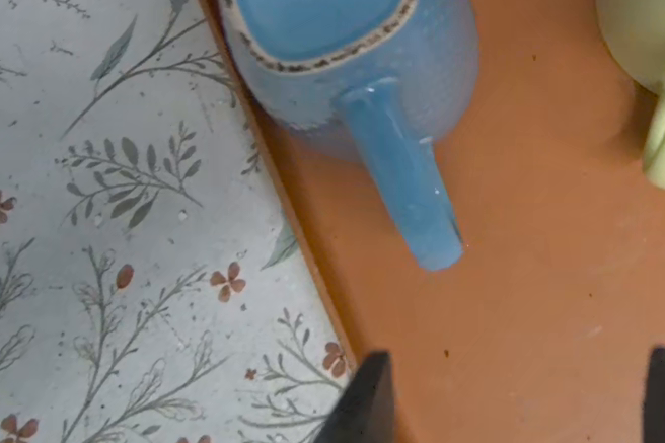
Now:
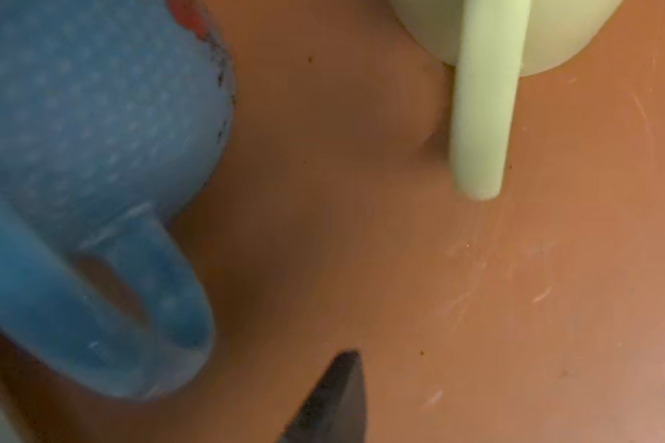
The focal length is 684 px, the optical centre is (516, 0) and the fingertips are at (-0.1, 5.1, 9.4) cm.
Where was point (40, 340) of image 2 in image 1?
[401, 209]
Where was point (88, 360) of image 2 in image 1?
[422, 231]
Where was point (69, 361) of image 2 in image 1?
[411, 229]
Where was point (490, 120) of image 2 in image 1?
out of view
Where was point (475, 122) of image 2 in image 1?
out of view
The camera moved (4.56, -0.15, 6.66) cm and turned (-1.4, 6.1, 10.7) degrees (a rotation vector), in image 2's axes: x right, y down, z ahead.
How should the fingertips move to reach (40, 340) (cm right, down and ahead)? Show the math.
Same point in image 1: (401, 209)
Lens distortion: small
Corrected for the turn = (401, 209) rotated by (1.4, -6.1, -10.7) degrees = (366, 220)
Shift in x = 366 - 40 = 326 px
Pixels from centre = 366 - 516 = -150 px
Depth = (focal length * move right - pixels from centre * move ahead) / shift = (684 * 4.56 - (-150) * 6.66) / 326 = (3119.04 - (-999)) / 326 = 4118.04 / 326 = 12.6 cm
Right of the camera ≈ -8.8 cm
Down from the camera ≈ 5.9 cm
From the fingertips = (right, down, depth) - fingertips = (-8.8, 5.9, 12.6) - (-0.1, 5.1, 9.4) = (-8.7, 0.8, 3.2) cm
Between the fingers? no
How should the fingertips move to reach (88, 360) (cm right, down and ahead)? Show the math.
Same point in image 1: (422, 231)
Lens distortion: small
Corrected for the turn = (422, 231) rotated by (1.4, -6.1, -10.7) degrees = (392, 237)
Shift in x = 392 - 88 = 304 px
Pixels from centre = 392 - 516 = -124 px
Depth = (focal length * move right - pixels from centre * move ahead) / shift = (684 * 4.56 - (-124) * 6.66) / 304 = (3119.04 - (-825.84)) / 304 = 3944.88 / 304 = 13.0 cm
Right of the camera ≈ -8.2 cm
Down from the camera ≈ 6.4 cm
From the fingertips = (right, down, depth) - fingertips = (-8.2, 6.4, 13.0) - (-0.1, 5.1, 9.4) = (-8.1, 1.3, 3.6) cm
Between the fingers? no
